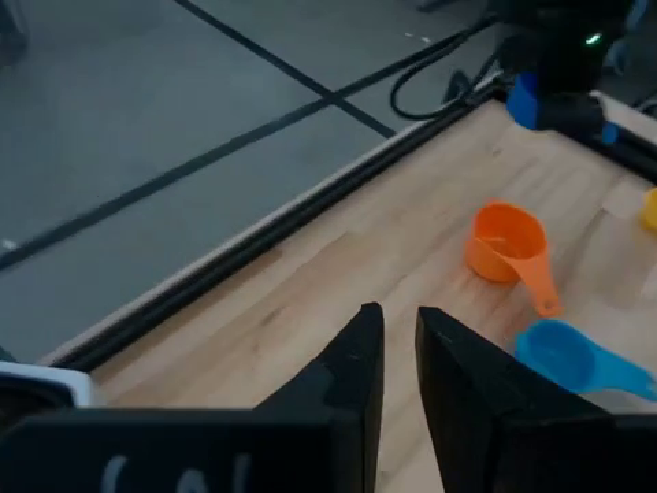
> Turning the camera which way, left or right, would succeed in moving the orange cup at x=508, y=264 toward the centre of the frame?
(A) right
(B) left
A
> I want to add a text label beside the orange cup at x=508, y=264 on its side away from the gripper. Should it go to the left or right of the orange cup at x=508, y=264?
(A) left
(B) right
B
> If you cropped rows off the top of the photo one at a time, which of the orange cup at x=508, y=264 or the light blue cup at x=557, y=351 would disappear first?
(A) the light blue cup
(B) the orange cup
B
